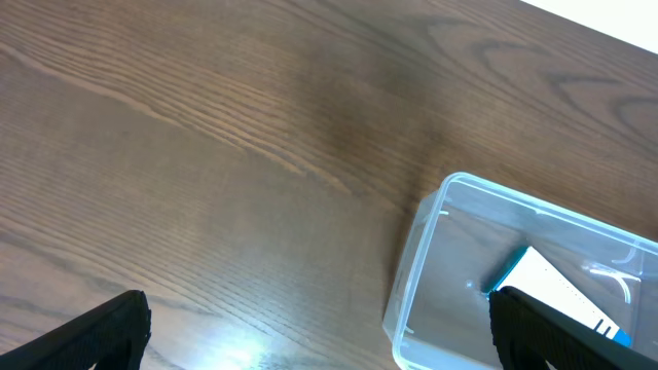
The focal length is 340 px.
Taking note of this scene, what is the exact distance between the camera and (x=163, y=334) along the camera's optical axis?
0.355 m

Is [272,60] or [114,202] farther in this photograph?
[272,60]

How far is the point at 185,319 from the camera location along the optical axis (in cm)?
36.0

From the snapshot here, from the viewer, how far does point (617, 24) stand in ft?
1.486

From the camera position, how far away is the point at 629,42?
0.472 meters

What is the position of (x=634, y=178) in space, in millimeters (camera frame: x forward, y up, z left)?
(436, 9, -400)

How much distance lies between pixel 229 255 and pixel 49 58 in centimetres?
32.7

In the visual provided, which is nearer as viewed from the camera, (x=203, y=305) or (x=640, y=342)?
(x=203, y=305)

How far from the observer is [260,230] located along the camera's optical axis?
38.4 cm

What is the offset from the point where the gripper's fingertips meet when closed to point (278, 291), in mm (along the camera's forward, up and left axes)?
(278, -85, 59)

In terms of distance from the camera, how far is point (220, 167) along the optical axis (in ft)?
1.290

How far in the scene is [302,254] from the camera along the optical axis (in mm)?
383

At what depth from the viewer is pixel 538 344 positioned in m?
0.075

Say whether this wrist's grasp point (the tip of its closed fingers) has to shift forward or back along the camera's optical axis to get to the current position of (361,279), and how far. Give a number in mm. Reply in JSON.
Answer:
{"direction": "forward", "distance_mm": 288}

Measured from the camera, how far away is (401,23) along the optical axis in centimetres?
45.0

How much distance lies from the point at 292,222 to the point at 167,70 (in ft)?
0.802

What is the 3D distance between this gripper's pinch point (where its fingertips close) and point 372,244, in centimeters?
30.2

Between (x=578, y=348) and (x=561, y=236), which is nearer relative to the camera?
(x=578, y=348)

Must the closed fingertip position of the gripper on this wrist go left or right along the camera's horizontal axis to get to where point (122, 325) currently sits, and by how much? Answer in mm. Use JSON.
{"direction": "left", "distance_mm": 51}

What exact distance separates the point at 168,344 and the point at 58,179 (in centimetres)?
22.5

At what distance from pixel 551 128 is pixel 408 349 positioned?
1.113 ft

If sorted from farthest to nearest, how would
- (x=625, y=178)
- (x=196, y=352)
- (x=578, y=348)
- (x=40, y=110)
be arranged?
(x=625, y=178) > (x=40, y=110) > (x=196, y=352) > (x=578, y=348)

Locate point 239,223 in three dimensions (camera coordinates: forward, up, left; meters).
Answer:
(0.383, -0.044, 0.106)

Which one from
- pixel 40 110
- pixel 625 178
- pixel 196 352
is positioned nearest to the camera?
pixel 196 352

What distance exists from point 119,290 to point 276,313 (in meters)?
0.171

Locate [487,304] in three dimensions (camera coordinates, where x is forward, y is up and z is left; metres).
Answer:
(0.387, -0.139, -0.182)

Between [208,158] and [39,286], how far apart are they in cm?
22.1
